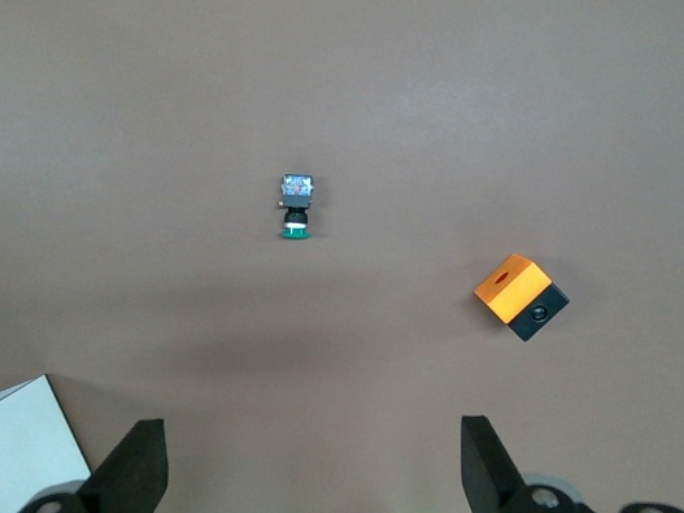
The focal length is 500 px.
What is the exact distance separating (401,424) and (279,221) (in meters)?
0.319

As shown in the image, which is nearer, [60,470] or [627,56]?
[627,56]

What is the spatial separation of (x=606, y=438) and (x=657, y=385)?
0.098 meters

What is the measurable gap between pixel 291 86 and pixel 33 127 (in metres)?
0.342

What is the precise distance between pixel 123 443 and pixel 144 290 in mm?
574

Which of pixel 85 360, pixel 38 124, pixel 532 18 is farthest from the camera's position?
pixel 85 360

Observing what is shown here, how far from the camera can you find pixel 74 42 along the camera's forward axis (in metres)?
0.628

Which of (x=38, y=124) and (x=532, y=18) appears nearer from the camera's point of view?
(x=532, y=18)

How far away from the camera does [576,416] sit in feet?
2.215

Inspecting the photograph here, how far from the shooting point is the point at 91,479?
0.385 ft

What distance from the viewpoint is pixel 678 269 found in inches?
25.17

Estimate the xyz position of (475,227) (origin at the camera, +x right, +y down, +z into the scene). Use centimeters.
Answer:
(17.1, -3.7, 64.2)

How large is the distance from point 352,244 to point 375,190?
76 millimetres

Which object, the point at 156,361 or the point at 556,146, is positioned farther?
the point at 156,361

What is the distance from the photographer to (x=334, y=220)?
64.9cm

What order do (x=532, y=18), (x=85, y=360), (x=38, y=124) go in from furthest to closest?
(x=85, y=360) → (x=38, y=124) → (x=532, y=18)

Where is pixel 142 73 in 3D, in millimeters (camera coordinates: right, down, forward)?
(-254, -233, 631)

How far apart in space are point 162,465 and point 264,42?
57.1 cm

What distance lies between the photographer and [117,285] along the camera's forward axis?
67.4cm

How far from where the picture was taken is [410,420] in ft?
2.249

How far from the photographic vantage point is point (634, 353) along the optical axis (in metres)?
0.659

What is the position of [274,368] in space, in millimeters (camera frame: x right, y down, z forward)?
(-91, 150, 682)

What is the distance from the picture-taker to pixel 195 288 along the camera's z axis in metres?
0.670
